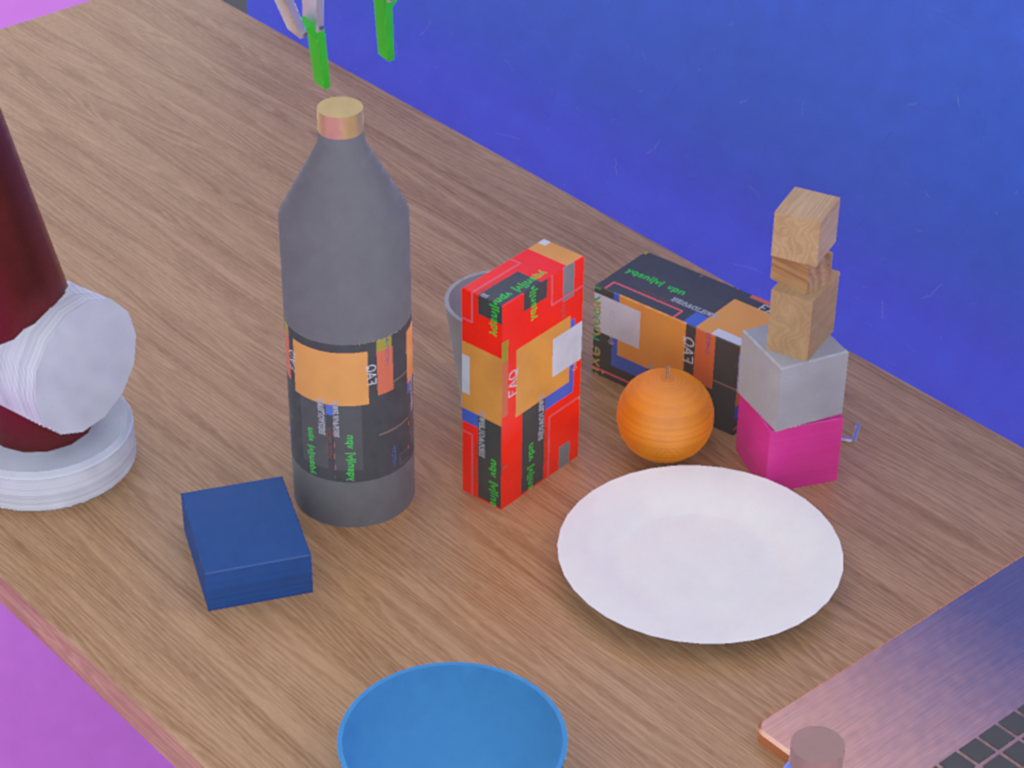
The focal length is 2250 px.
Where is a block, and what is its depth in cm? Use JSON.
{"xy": [791, 381], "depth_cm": 158.3}
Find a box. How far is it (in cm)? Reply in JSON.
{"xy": [521, 372], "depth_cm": 157.0}
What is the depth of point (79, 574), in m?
1.555
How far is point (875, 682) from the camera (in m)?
1.453
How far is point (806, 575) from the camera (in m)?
1.544
